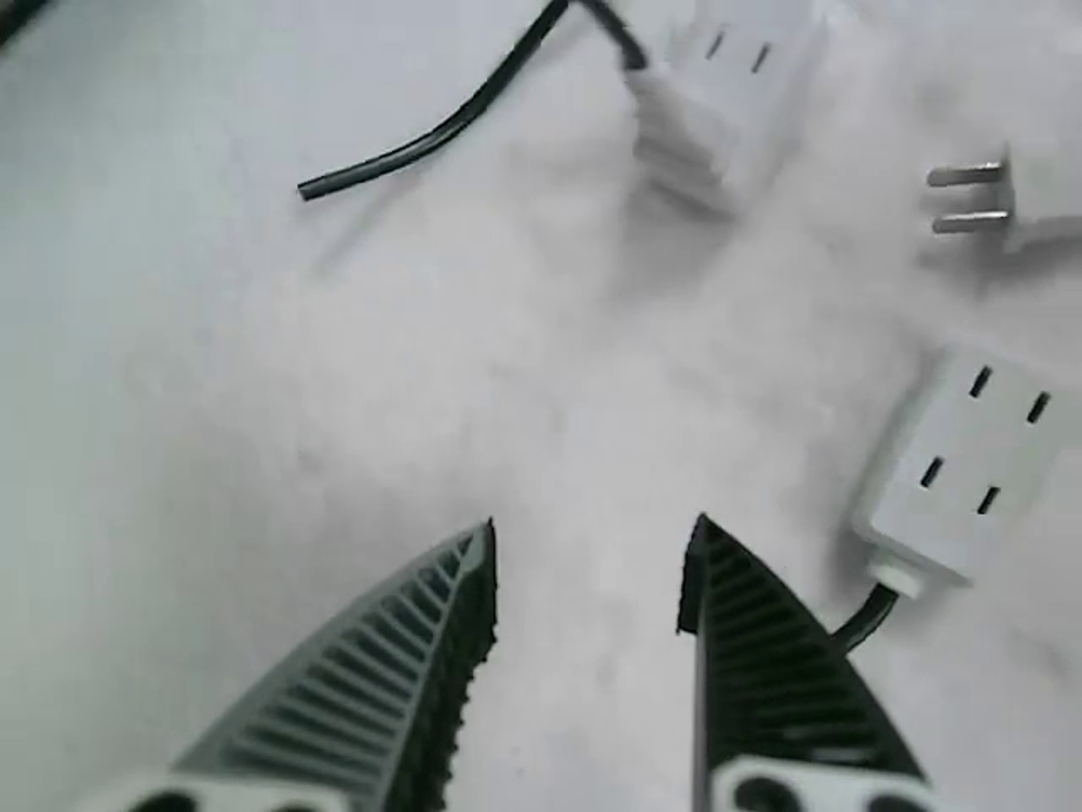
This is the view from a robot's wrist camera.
**In the real world, how long is the white boxy adapter seen at (959,469), in cm? No need to be exact. Return JSON.**
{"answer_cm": 5}

**Distance of the white boxy adapter seen at (959,469) from the lens, in cm? No need to be exact. Return JSON.**
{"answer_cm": 16}

